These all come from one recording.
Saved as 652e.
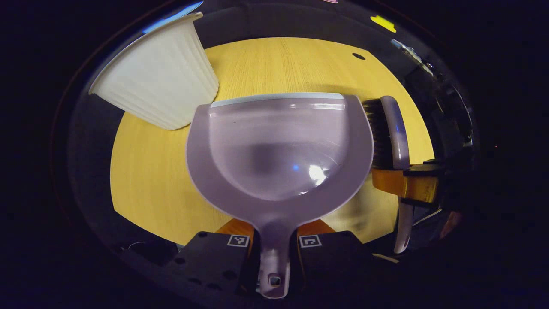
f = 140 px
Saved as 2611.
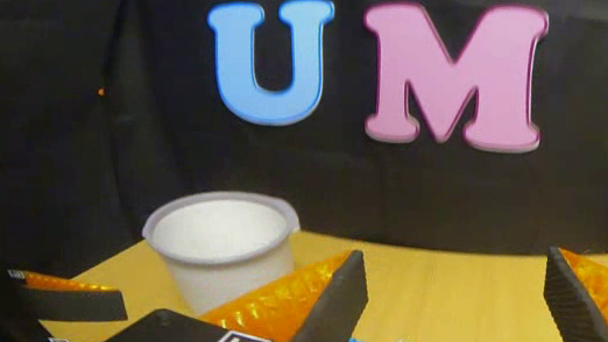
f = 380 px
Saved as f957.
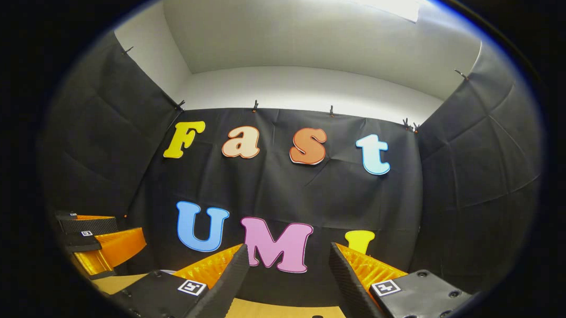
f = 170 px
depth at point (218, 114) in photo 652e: 15.9 centimetres.
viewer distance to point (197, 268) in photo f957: 7.9 centimetres.
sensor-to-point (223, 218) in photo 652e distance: 16.0 centimetres.
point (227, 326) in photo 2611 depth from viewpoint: 10.6 centimetres.
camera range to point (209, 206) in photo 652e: 16.5 centimetres.
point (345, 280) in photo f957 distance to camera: 7.9 centimetres.
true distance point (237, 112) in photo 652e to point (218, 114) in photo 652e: 2.8 centimetres.
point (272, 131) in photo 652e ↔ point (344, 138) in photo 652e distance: 8.7 centimetres.
